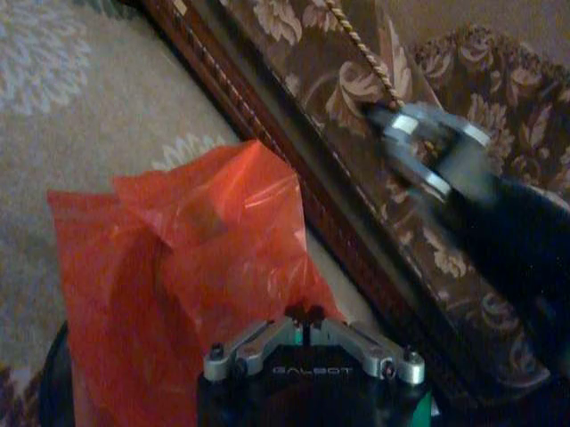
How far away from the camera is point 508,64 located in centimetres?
112.1

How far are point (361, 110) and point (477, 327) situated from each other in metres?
0.590

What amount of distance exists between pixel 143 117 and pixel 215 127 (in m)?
0.205

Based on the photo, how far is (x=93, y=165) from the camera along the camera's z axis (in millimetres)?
552

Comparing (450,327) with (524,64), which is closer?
(450,327)

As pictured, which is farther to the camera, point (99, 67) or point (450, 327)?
point (450, 327)

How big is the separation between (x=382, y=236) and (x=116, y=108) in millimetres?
724

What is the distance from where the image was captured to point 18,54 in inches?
20.68

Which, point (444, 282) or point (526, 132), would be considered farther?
point (526, 132)

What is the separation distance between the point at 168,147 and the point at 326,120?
1.234 ft

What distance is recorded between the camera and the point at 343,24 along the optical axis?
1.838 ft

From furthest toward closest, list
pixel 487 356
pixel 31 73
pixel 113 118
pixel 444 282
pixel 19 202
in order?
pixel 487 356 > pixel 444 282 > pixel 113 118 > pixel 31 73 > pixel 19 202

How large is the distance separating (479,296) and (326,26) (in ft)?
2.146

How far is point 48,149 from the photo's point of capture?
50.6 cm

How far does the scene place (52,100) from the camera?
1.773ft

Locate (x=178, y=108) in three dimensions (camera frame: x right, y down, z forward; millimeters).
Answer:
(-288, -215, 761)

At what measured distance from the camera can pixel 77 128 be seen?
21.87 inches

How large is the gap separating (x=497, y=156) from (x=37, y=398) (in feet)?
4.924

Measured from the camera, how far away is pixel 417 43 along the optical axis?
1254 millimetres

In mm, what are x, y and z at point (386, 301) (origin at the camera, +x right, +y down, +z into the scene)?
(326, 210, 966)

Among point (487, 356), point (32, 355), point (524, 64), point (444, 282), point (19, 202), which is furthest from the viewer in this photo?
point (524, 64)

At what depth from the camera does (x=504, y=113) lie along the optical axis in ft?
3.782

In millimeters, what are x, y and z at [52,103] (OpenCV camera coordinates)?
(-439, -158, 537)
